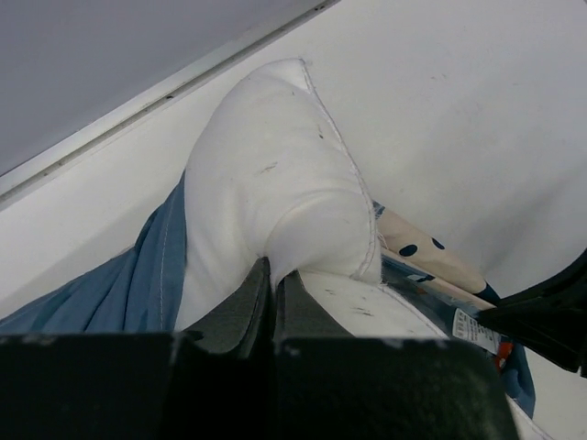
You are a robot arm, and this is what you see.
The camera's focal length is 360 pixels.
pixel (563, 298) depth from viewpoint (centimeters)	28.1
pixel (358, 109) distance to camera (centimeters)	49.1
pixel (49, 36) camera range (centimeters)	32.3
range to pixel (265, 207) (centimeters)	14.1
true distance pixel (176, 71) to pixel (358, 109) (centimeters)	25.3
straight-line distance pixel (563, 298) to pixel (94, 163) (centimeters)	51.8
lens-to-pixel (568, 175) distance (centimeters)	49.3
